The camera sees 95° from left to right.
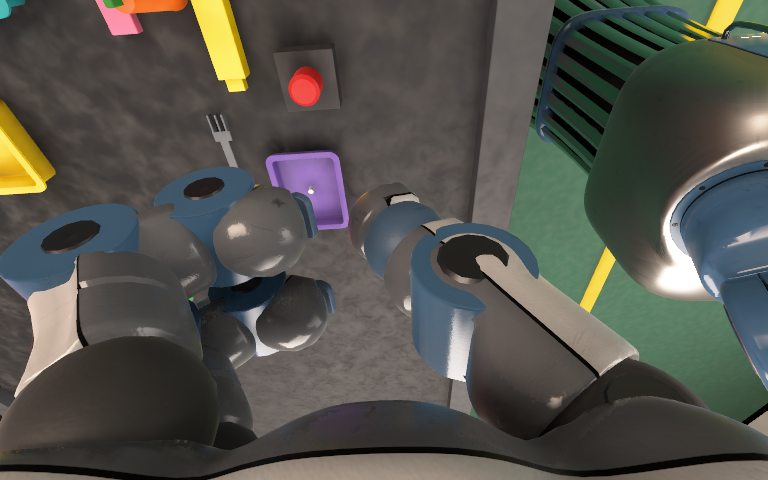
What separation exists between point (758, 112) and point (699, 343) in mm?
3068

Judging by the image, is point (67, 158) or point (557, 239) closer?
point (67, 158)

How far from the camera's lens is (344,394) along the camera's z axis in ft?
4.240

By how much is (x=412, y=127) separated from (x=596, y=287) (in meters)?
2.053

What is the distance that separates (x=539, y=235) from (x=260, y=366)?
59.90 inches

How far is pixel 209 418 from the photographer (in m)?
0.052

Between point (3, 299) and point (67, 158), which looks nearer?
point (67, 158)

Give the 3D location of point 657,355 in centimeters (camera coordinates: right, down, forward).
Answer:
(208.1, 87.9, 271.6)

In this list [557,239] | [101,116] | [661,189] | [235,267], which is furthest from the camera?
[557,239]

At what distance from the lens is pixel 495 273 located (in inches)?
2.74

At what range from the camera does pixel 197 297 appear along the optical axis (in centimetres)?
93.9

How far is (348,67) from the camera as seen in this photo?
22.75 inches

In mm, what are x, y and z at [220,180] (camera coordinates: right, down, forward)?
(-37, -14, 82)

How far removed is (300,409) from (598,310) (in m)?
2.003

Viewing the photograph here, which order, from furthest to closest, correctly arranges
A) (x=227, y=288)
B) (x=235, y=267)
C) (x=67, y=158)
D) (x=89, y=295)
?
(x=67, y=158) → (x=227, y=288) → (x=235, y=267) → (x=89, y=295)

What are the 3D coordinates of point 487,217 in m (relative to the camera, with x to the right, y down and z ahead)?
(0.211, -0.046, 0.729)

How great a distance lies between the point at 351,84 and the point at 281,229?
58.0 cm

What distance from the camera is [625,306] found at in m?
2.329

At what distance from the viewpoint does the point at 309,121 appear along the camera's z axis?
2.084 ft

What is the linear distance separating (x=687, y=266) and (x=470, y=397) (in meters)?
0.587

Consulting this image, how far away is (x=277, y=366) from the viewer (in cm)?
116.4

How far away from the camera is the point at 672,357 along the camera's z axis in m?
2.737

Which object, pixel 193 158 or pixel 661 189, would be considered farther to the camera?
pixel 193 158
